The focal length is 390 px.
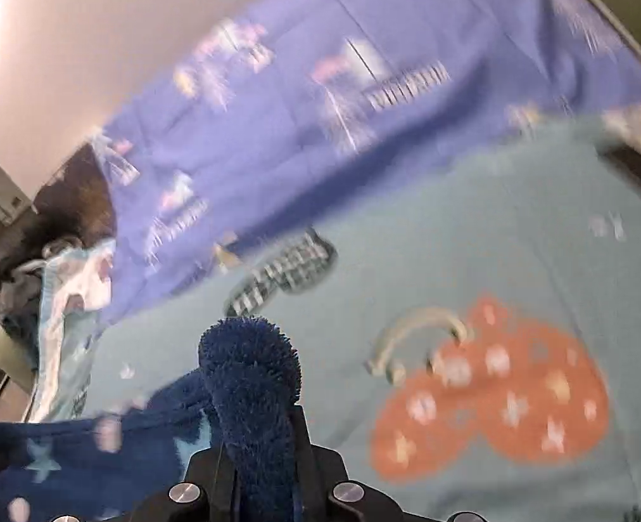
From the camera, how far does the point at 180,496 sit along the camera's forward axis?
6.7 centimetres

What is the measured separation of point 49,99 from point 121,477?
5.344ft

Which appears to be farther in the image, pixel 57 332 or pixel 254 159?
pixel 57 332

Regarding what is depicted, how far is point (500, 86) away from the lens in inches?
23.91

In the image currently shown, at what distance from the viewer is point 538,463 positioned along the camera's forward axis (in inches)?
6.52

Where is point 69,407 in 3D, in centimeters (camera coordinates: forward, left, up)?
(73.7, 59.2, -33.5)

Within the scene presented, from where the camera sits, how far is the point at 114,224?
47.51 inches

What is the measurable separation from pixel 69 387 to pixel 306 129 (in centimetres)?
85.4

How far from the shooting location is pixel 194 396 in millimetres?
225

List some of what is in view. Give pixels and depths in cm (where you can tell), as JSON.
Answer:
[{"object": "fuzzy navy star-patterned fleece garment", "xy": [251, 379]}, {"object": "teal printed bedspread", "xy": [549, 266], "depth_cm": 27.4}]

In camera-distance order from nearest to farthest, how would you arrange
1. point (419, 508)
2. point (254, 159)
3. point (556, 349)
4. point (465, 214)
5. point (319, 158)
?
point (419, 508) < point (556, 349) < point (465, 214) < point (319, 158) < point (254, 159)

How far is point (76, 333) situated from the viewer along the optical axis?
39.11 inches

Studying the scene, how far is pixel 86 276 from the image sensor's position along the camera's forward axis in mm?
1137

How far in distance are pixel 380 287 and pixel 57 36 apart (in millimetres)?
1553

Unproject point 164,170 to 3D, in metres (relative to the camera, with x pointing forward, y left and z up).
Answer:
(1.098, 0.463, 0.288)

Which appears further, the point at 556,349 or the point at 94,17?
the point at 94,17

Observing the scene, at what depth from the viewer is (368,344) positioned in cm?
29.9

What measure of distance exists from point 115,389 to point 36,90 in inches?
58.05
